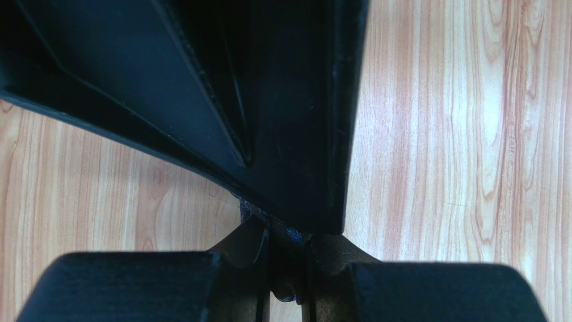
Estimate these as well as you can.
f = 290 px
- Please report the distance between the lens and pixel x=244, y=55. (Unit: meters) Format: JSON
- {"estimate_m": 0.052}
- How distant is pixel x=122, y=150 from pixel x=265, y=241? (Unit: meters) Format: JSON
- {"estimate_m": 0.128}
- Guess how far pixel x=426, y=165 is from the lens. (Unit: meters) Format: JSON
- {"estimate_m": 0.161}
